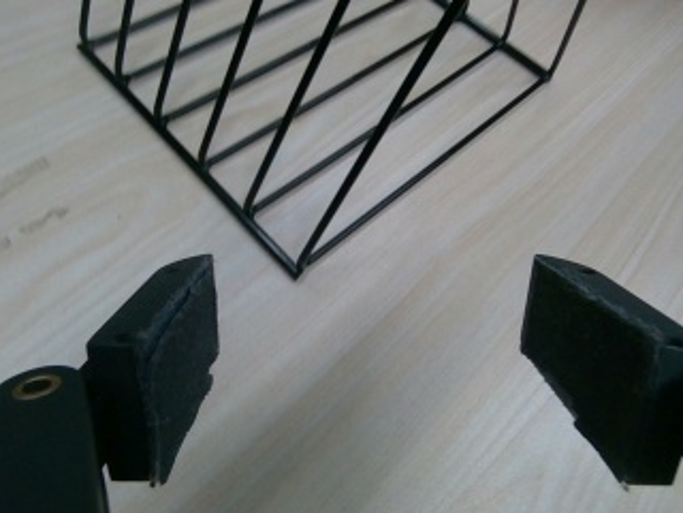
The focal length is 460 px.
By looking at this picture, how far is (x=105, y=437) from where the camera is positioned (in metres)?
0.067

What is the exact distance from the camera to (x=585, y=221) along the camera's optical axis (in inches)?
8.74

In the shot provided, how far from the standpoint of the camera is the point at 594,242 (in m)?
0.216

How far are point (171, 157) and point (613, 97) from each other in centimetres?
24.4

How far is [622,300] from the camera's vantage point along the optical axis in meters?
0.077

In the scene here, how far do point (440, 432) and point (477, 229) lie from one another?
90mm

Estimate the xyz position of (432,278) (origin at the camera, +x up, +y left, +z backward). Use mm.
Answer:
(-9, -38, -195)

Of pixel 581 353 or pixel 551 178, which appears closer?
pixel 581 353

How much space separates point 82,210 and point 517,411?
188 millimetres

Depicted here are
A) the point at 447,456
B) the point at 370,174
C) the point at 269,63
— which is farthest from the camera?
the point at 269,63

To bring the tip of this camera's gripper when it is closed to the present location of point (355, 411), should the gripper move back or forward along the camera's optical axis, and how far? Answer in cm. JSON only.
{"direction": "forward", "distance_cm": 5.2}

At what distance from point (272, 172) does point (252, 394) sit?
9.8 cm

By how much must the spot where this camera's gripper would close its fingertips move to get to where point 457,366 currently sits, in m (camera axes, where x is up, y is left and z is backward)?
(-0.035, -0.038, -0.065)

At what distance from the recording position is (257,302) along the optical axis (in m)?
0.179

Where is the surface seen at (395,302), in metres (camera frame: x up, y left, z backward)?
(-0.018, -0.022, -0.188)

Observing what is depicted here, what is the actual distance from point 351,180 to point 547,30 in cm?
19.9

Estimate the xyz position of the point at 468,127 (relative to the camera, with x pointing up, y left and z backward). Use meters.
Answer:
(0.066, -0.065, -0.238)

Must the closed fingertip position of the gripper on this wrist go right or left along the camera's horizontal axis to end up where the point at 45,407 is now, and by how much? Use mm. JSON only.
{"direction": "left", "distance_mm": 45}

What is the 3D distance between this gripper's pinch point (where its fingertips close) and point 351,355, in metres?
0.068

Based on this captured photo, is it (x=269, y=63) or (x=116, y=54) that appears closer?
(x=116, y=54)

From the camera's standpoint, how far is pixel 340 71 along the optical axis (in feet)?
0.802

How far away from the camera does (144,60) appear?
23.0 cm

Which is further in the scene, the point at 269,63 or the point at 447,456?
the point at 269,63

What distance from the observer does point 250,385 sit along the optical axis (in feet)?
0.539

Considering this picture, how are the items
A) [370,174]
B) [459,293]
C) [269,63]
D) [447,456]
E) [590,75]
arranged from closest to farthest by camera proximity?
[447,456]
[459,293]
[370,174]
[269,63]
[590,75]

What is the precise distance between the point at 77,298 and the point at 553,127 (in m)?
0.240

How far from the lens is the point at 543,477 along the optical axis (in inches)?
6.48
